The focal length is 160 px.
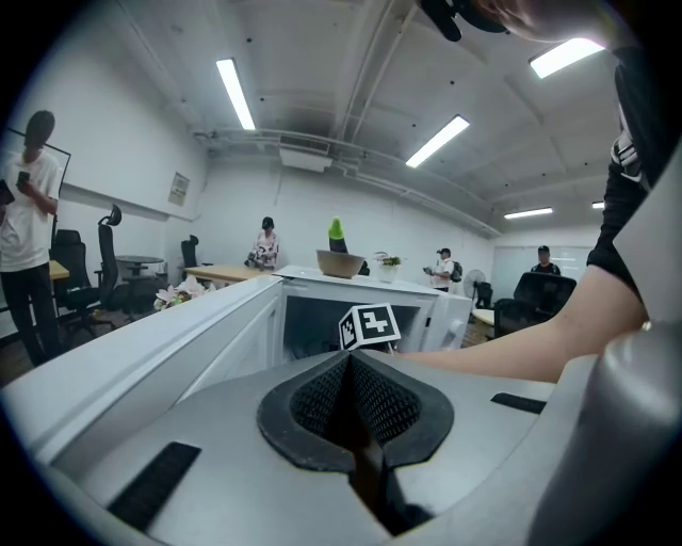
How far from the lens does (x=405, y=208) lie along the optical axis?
12.603 feet

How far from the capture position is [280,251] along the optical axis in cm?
334.8

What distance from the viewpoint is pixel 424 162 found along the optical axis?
3322mm

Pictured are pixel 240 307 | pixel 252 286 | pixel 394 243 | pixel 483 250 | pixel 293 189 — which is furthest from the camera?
pixel 483 250

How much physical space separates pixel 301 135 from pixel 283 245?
7.136 ft

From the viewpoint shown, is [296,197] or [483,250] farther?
[483,250]

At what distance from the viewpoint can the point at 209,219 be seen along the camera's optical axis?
9.527 ft

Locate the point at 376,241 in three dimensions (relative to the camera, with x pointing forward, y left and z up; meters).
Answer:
(3.768, -0.750, 0.735)

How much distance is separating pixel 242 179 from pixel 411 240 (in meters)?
4.347

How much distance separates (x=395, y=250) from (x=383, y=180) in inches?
65.42

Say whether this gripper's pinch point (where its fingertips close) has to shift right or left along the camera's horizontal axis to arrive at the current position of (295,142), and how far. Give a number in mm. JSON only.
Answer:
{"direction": "left", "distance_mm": 912}

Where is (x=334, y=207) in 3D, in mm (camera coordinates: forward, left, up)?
(3497, 253, 1471)

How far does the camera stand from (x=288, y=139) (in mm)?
2352

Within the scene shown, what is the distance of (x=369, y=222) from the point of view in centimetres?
369.1

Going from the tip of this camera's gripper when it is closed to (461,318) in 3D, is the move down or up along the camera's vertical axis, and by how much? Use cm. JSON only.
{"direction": "down", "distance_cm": 6.5}

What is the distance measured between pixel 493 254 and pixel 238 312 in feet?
22.939

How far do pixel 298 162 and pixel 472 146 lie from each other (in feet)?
11.956

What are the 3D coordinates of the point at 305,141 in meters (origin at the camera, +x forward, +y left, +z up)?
(2.432, 0.731, 2.402)

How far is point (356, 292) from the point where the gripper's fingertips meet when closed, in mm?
193

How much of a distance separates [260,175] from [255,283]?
13.293 feet

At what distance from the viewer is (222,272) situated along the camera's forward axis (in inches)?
62.19

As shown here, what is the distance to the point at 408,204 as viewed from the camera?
384.8 centimetres

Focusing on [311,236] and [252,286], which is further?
[311,236]

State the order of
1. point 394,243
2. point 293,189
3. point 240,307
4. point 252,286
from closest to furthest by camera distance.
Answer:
1. point 240,307
2. point 252,286
3. point 293,189
4. point 394,243

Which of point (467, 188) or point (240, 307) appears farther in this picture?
point (467, 188)

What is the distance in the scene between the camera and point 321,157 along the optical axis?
8.759 feet

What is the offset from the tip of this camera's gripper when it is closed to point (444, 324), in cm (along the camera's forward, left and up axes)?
(23.5, -23.3, -7.4)
